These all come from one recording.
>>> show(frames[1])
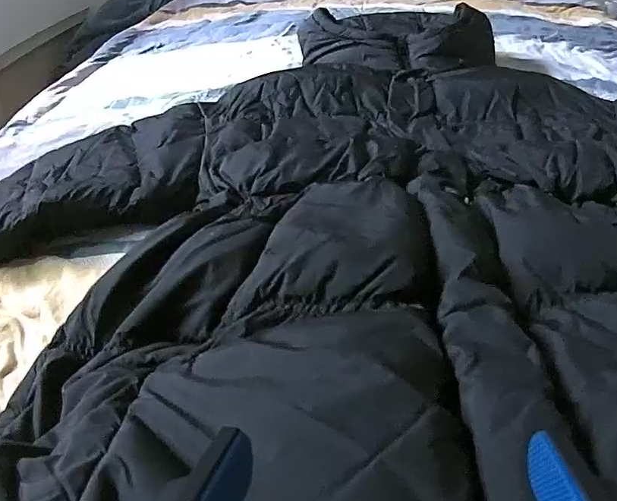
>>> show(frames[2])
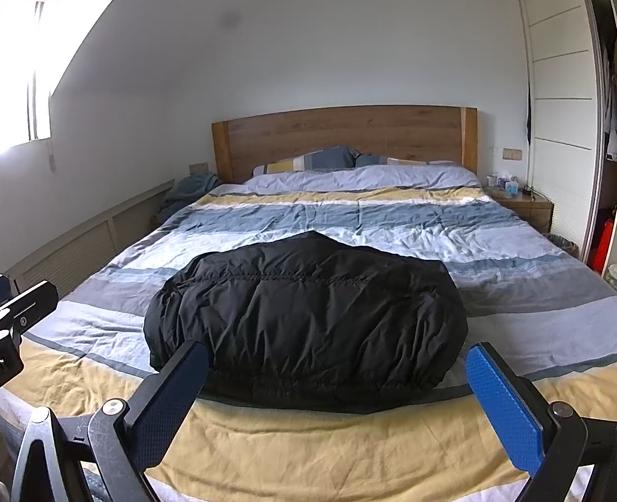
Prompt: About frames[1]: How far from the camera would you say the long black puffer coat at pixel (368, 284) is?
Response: 26.5 centimetres

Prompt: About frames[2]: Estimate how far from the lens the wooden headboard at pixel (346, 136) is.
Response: 188.4 centimetres

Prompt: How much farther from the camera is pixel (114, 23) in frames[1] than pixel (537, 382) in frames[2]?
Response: 121.2 centimetres

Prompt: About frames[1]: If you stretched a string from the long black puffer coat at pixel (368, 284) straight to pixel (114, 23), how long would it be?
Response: 179.1 centimetres

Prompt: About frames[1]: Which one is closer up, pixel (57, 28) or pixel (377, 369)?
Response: pixel (377, 369)

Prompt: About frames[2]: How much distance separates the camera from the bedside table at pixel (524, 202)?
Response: 153.3 centimetres

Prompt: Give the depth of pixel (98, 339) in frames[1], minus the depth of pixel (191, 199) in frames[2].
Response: -160.3 centimetres

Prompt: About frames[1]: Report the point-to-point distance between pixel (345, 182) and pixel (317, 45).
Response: 41.7 centimetres

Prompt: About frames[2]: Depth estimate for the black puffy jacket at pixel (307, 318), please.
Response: 40.6 centimetres

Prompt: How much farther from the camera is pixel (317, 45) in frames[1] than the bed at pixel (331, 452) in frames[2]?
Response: 32.7 centimetres

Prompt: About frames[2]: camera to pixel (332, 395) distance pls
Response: 38.1 centimetres

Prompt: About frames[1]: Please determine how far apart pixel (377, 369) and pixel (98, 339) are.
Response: 18.7 centimetres

